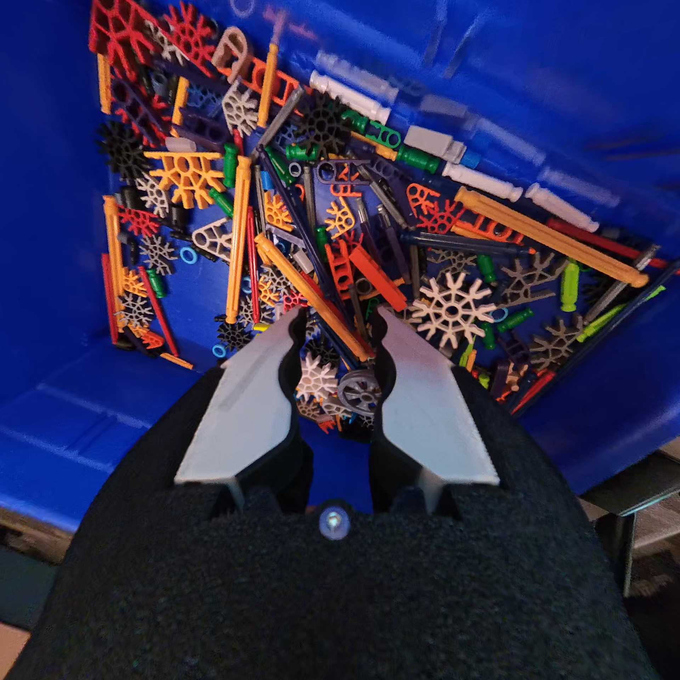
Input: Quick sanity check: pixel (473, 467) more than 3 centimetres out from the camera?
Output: Yes.
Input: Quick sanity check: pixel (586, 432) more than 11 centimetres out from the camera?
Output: Yes.
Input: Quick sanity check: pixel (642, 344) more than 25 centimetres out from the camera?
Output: No.
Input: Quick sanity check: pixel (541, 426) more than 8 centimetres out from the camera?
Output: Yes.
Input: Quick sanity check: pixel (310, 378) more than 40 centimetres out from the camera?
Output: No.
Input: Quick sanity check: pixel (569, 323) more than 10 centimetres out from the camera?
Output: Yes.
